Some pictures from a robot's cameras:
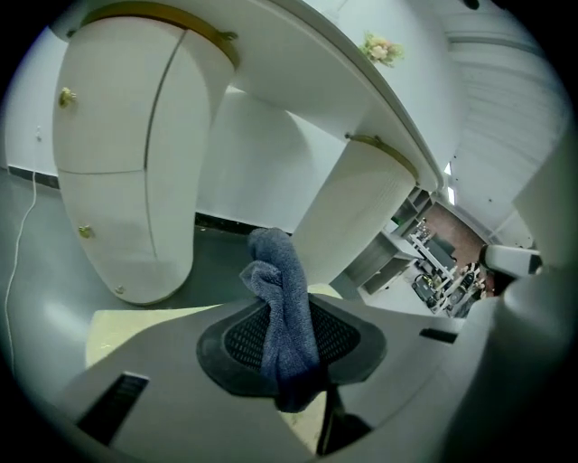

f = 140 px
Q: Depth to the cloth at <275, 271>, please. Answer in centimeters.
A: 10.2
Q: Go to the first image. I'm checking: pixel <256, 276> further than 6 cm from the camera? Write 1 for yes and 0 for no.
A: 1
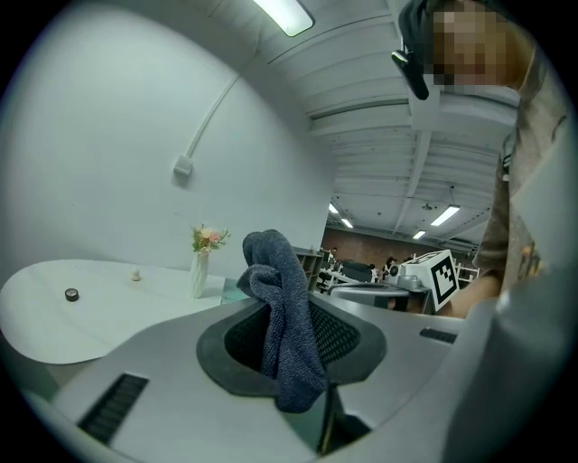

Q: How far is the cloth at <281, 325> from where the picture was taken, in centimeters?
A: 8.8
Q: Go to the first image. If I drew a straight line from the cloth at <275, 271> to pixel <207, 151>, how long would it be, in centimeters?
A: 68.4
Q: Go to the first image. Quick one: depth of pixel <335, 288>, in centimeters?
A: 91.1
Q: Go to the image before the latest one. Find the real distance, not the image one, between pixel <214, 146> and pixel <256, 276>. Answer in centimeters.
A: 67.2
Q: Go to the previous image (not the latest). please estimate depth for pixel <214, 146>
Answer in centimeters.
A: 52.3
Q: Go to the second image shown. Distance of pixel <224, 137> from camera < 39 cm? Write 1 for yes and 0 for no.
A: 0
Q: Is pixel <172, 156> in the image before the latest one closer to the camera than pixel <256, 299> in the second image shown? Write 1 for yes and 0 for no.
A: 0
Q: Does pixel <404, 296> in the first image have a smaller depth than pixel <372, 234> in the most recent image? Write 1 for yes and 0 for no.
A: 1
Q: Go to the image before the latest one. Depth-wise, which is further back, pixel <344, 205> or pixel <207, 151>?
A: pixel <207, 151>
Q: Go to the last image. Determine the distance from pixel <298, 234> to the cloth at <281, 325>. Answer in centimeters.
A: 151.9
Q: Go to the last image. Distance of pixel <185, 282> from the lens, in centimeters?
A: 57.5
